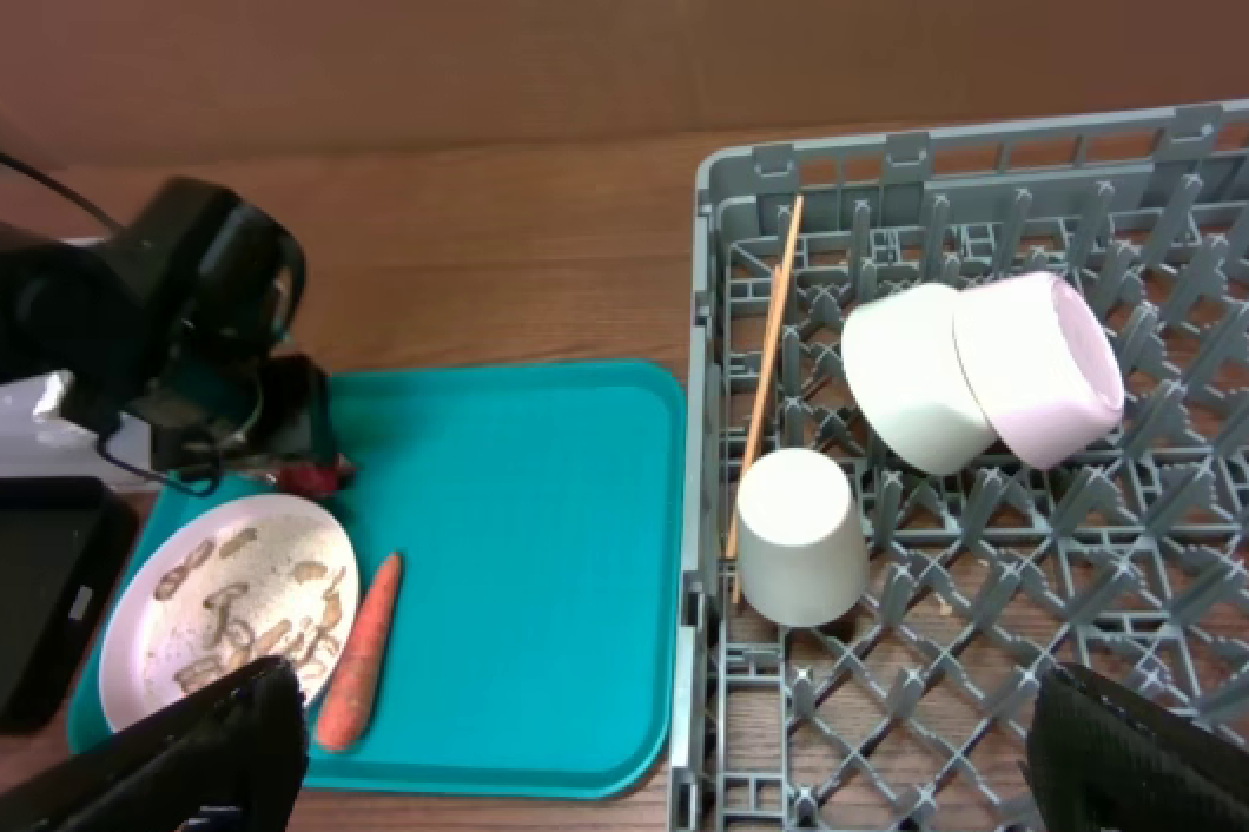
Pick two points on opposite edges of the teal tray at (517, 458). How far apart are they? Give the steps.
Real span: about 30.1 cm
Edge pixels: (486, 792), (508, 368)
Span in the image = sqrt((508 - 486)^2 + (792 - 368)^2) = 425 px
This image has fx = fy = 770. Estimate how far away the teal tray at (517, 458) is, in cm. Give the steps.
Depth = focal length * real span / span in the image = 770 * 30.1 / 425 = 54.5 cm
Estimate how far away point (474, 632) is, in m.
0.504
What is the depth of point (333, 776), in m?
0.466
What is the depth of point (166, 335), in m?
0.383
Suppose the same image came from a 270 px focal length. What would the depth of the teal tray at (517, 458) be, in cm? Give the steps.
Depth = focal length * real span / span in the image = 270 * 30.1 / 425 = 19.1 cm
